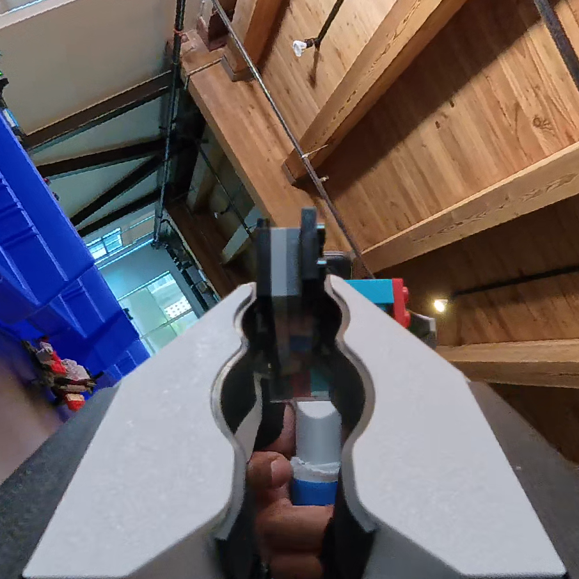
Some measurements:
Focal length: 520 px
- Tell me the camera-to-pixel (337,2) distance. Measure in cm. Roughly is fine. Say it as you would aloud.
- three hundred ninety-two centimetres
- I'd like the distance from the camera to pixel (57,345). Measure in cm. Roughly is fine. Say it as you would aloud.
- fifty-six centimetres
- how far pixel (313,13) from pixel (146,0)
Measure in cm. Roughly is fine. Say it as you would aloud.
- one hundred forty-eight centimetres
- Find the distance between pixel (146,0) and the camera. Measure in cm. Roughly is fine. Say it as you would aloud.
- four hundred sixty-eight centimetres
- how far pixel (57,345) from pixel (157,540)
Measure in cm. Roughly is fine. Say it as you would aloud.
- fifty-five centimetres
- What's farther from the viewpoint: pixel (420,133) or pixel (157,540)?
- pixel (420,133)
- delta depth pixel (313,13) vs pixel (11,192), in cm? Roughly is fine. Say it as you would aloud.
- three hundred ninety-five centimetres
